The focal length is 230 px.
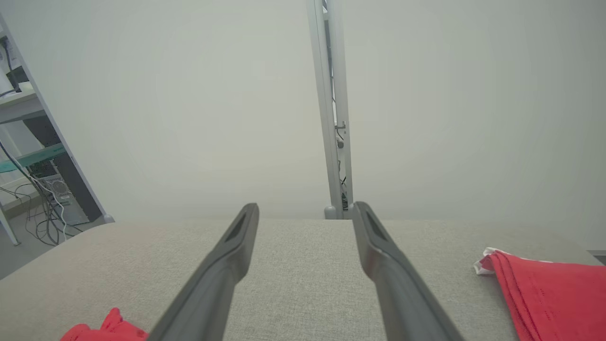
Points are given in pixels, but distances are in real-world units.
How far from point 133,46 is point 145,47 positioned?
0.04 m

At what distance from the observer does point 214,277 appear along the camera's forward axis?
0.07 m

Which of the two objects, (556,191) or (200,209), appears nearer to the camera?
(556,191)

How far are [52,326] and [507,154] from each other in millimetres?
951

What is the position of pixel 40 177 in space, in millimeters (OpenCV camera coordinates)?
(-1401, -62, 1184)

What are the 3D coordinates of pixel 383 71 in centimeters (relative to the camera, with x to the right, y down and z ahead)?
(19.8, -28.8, 56.6)

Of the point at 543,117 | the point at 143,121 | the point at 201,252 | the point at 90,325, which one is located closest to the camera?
the point at 90,325

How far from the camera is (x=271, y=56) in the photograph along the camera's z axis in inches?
23.57

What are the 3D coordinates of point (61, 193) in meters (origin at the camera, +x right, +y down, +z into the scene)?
(-1.354, 0.025, 1.260)

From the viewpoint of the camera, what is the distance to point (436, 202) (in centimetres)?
66.8

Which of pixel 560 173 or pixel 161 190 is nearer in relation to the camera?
pixel 560 173

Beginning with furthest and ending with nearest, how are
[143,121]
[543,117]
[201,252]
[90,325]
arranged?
1. [143,121]
2. [543,117]
3. [201,252]
4. [90,325]

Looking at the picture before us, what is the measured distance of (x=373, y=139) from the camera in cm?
63.9

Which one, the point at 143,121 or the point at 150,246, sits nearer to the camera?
the point at 150,246

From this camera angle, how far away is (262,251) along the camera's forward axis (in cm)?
38.9

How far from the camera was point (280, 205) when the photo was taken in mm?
776

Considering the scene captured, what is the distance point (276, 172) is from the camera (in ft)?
2.40

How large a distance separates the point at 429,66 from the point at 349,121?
8.72 inches

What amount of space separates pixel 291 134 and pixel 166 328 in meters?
0.65

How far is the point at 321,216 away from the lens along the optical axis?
0.76 m

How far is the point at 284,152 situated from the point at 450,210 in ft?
1.68

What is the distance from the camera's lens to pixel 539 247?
31.9 centimetres

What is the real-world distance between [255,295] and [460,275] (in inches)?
10.32
